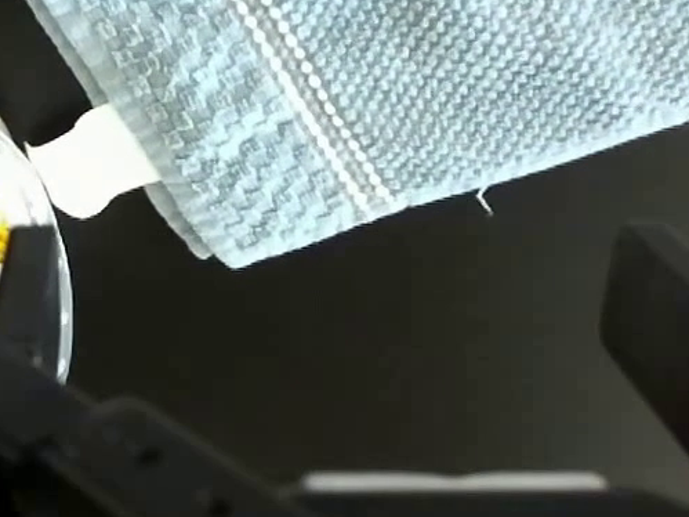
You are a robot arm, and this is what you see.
**Which is closer: the spot at pixel (x=379, y=501), the spot at pixel (x=153, y=315)?**
The spot at pixel (x=379, y=501)

**Which is closer: the spot at pixel (x=205, y=26), the spot at pixel (x=558, y=466)?**
The spot at pixel (x=205, y=26)

**How far from the camera would you say the spot at pixel (x=171, y=71) is, in inches?**
12.7in

